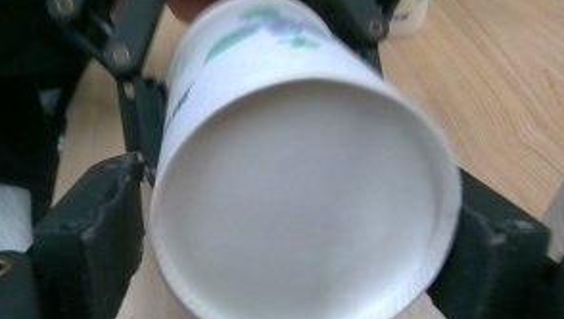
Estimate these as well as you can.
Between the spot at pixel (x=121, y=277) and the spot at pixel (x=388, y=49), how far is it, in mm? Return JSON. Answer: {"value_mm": 302}
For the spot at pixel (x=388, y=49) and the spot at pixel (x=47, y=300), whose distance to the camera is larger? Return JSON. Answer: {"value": "spot at pixel (x=388, y=49)"}
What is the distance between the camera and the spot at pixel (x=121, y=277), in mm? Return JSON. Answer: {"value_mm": 79}
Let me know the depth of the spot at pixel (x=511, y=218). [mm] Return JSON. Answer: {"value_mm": 75}
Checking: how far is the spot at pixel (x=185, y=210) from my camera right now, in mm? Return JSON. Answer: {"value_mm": 71}
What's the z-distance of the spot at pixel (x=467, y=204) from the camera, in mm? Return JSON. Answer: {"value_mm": 79}
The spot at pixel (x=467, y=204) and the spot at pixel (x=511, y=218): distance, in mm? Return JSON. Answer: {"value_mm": 7}
